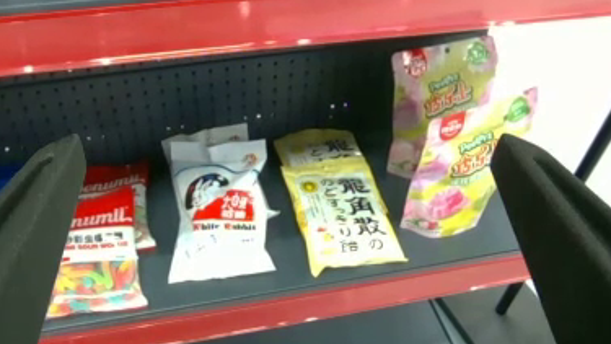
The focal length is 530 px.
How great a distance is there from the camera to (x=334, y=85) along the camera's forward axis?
899mm

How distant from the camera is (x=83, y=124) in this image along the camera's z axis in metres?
0.795

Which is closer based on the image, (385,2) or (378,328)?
(385,2)

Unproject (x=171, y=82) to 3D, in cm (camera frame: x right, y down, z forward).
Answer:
(-20.6, -13.7, 80.0)

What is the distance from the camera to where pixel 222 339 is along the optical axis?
1.182 meters

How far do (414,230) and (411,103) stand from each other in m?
0.191

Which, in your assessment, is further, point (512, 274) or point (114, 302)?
point (512, 274)

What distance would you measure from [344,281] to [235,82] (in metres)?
0.346

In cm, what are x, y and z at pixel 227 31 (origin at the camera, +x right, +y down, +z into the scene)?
(-5.9, -10.3, 39.1)

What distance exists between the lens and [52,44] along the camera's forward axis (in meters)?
0.359

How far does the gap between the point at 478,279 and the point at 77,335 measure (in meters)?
0.572

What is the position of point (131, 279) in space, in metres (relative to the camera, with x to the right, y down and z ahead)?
(-0.232, 0.143, 0.685)

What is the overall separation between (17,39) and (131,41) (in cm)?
7.8

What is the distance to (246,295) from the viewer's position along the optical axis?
70.4 centimetres

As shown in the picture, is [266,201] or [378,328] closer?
[266,201]

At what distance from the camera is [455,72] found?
810mm

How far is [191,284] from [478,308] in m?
1.076

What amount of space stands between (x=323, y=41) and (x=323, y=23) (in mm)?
13

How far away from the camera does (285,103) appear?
0.891 meters

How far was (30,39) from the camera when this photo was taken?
35.3cm

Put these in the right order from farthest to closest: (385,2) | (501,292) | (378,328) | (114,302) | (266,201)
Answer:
1. (501,292)
2. (378,328)
3. (266,201)
4. (114,302)
5. (385,2)

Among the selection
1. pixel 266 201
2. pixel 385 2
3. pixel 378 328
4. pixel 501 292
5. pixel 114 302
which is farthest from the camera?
pixel 501 292

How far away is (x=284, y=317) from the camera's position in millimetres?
722
